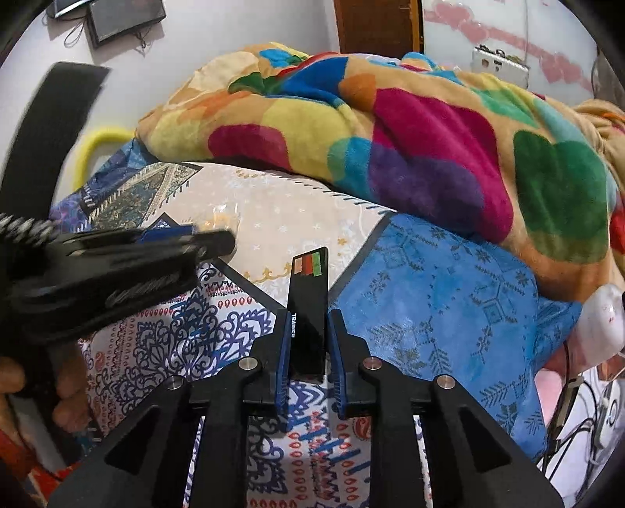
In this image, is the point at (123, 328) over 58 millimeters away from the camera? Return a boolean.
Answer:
true
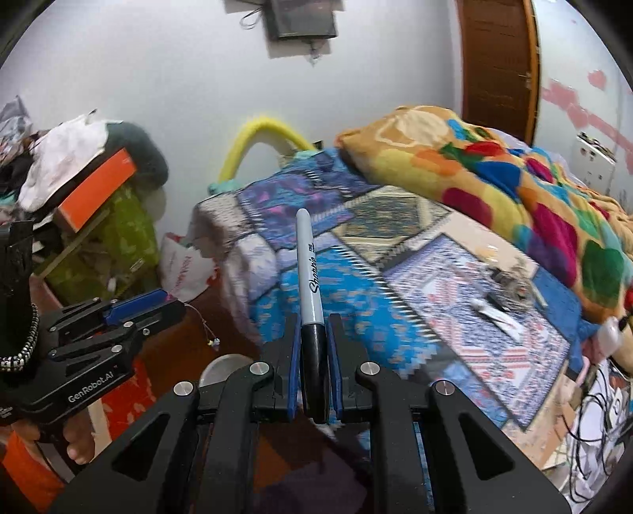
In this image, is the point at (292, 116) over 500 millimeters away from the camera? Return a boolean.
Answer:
true
